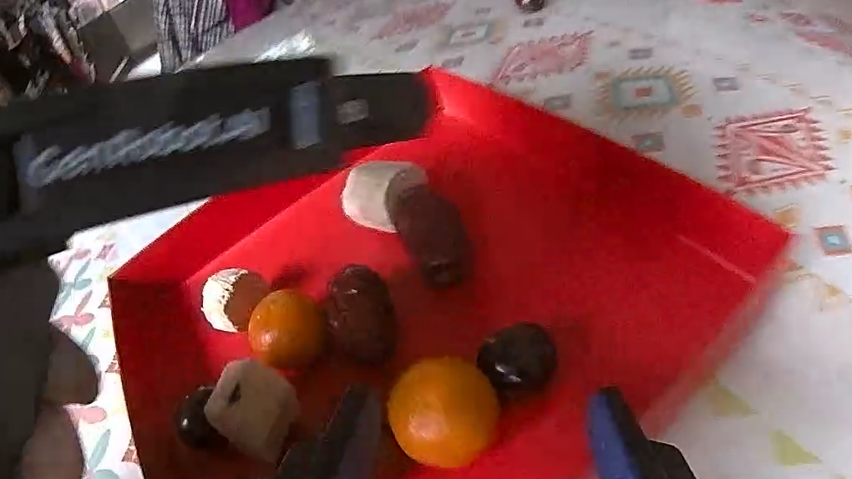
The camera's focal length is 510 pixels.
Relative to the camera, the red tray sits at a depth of 0.213 metres.
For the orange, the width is 0.034 metres.
